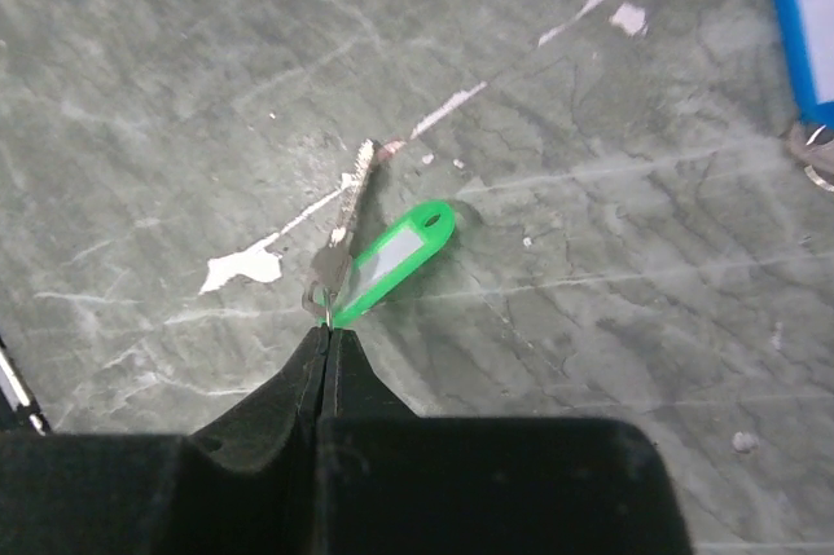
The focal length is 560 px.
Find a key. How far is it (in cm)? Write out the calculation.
Location: (332, 261)
Endpoints: (314, 316), (373, 141)
Apparent size = √((373 - 314)² + (316 - 141)²) = 185 px
Actual size ≈ 5.7 cm
Distance = focal length × actual size / apparent size = 560 × 5.7 / 185 = 17.3 cm
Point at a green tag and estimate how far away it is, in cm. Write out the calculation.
Location: (412, 241)
Endpoints: (338, 303), (451, 208)
Apparent size = √((451 - 338)² + (303 - 208)²) = 148 px
Actual size ≈ 4.3 cm
Distance = focal length × actual size / apparent size = 560 × 4.3 / 148 = 16.3 cm
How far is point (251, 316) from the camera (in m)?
0.191
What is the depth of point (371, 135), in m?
0.166
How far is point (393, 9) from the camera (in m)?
0.158
